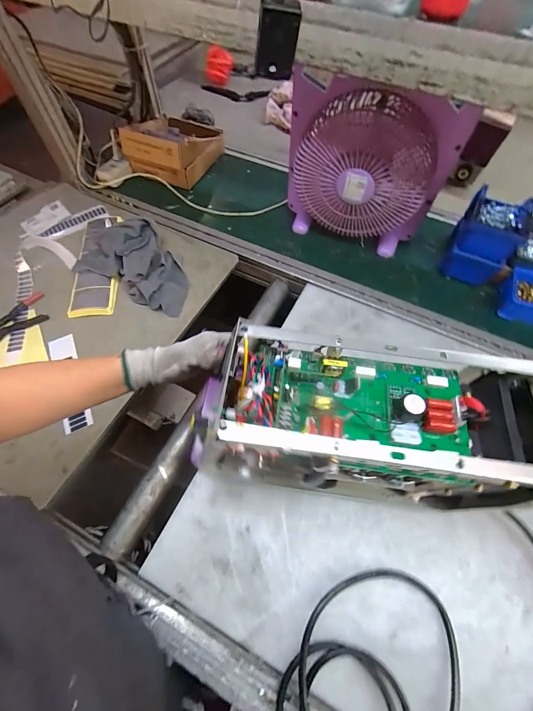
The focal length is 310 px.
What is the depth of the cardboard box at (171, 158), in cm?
85.9
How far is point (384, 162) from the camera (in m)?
0.588
